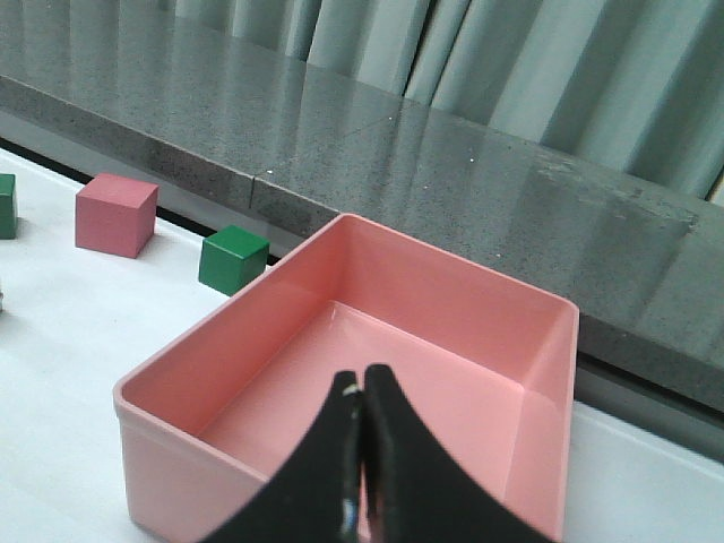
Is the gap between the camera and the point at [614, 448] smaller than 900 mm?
Yes.
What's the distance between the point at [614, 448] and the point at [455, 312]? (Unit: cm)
18.5 cm.
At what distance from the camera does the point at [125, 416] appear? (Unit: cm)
28.8 cm.
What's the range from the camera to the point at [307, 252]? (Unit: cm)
48.2 cm.
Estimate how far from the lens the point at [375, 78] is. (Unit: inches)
46.3 in.
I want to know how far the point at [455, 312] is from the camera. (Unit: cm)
54.6 cm.
